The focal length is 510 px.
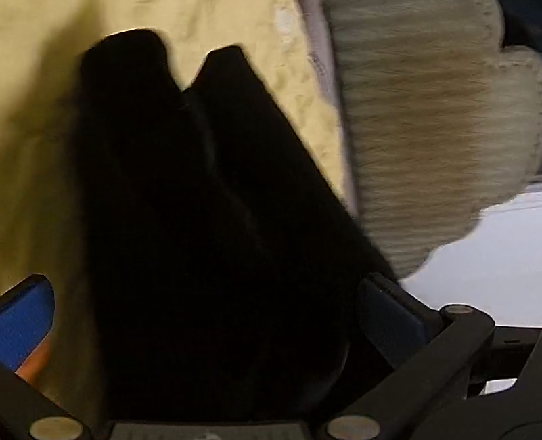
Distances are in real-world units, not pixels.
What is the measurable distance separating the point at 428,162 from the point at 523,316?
4.124ft

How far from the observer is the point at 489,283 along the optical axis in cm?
263.9

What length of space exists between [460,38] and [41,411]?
1.608 m

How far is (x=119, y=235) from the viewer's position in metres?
0.179

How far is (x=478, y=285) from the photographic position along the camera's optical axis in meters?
2.659

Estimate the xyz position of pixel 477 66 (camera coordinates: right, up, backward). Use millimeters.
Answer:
(689, 478, -1512)

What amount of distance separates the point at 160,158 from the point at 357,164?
183.0 centimetres

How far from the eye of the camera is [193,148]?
0.541 feet

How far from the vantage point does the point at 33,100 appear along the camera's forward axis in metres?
0.168

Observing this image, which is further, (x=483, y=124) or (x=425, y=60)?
(x=483, y=124)

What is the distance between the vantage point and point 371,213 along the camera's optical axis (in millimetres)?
2195

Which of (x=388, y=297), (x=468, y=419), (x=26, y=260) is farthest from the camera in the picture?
(x=26, y=260)

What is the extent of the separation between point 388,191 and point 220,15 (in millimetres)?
1765

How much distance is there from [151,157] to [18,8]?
75 mm

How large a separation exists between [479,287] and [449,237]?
1.771ft

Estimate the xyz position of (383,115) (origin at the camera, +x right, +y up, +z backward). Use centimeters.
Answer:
(39.8, 35.6, -172.3)

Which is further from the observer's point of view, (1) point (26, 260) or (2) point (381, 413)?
(1) point (26, 260)

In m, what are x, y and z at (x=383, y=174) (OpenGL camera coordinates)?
(0.447, 0.173, -1.975)

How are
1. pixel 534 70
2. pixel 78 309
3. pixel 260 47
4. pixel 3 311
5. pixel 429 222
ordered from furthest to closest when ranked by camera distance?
pixel 429 222
pixel 534 70
pixel 260 47
pixel 78 309
pixel 3 311

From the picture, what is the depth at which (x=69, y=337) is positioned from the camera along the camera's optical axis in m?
0.189

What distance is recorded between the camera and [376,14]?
138.9cm

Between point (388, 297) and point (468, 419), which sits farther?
point (388, 297)

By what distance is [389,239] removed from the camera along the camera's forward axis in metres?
2.353
